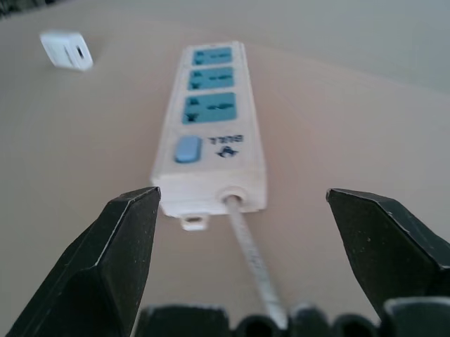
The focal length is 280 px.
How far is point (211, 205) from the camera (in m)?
0.173
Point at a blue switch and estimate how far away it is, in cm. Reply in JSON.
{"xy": [186, 149], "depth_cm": 16.6}
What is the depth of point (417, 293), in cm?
6.1
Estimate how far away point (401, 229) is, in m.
0.066
